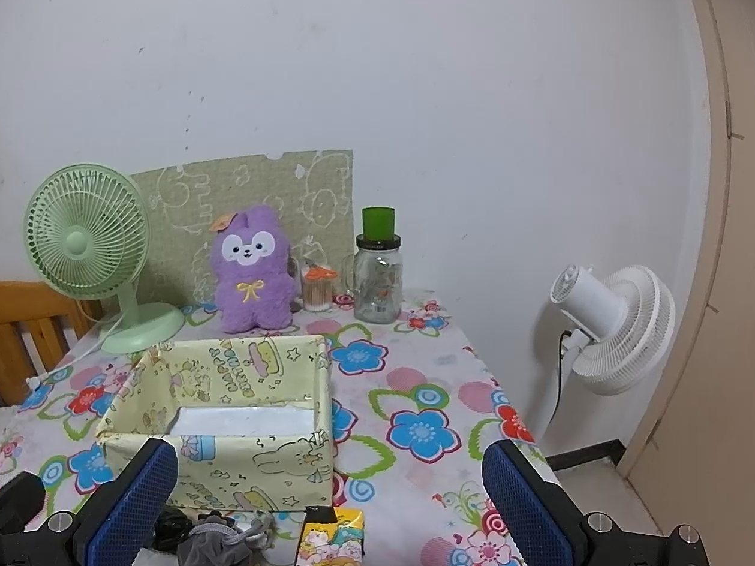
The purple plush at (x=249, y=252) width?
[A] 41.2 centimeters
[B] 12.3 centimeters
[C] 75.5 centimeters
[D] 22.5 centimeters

B

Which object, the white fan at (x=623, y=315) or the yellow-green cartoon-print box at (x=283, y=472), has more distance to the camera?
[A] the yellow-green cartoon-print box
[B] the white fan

B

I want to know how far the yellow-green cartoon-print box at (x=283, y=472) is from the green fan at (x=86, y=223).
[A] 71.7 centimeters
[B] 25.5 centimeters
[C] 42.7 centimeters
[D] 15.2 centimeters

C

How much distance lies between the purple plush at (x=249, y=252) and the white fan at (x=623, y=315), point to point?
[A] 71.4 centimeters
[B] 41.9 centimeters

A

